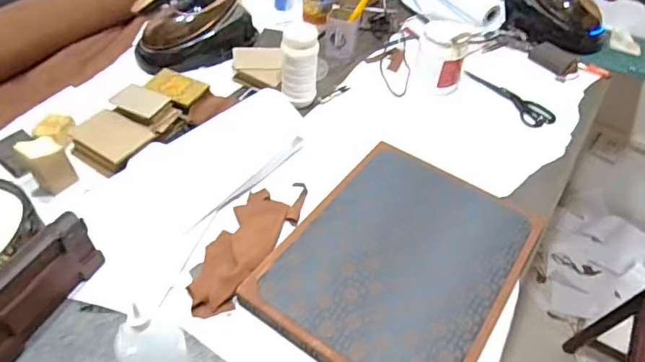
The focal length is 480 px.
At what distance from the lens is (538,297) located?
5.498ft

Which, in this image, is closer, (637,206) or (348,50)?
(348,50)

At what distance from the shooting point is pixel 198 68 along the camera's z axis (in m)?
1.195

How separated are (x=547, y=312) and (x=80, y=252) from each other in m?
1.507

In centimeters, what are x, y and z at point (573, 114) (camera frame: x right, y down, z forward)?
(61.3, -16.3, 116.2)

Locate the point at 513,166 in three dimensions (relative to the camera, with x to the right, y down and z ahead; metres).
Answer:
(0.417, -0.032, 1.040)

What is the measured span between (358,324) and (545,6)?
118.7 centimetres

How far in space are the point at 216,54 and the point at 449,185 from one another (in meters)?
0.676

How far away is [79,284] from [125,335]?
25.0 centimetres

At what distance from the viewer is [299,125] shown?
1.024m

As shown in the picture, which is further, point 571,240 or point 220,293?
point 571,240

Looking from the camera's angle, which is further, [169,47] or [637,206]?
[637,206]

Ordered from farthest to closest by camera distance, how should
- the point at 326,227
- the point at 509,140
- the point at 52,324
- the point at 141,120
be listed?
the point at 509,140 > the point at 141,120 > the point at 326,227 > the point at 52,324

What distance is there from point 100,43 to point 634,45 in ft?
5.044

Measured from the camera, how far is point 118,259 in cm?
80.0

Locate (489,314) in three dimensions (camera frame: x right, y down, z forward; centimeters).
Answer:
(25.9, 20.6, 73.8)

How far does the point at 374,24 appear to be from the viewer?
1.359 m

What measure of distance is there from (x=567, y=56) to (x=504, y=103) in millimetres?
306

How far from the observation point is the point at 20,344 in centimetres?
66.9

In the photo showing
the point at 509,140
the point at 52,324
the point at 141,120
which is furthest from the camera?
the point at 509,140

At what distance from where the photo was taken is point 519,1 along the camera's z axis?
145.4 cm

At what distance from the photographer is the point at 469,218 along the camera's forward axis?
0.869 meters

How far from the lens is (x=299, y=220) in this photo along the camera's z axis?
876 millimetres
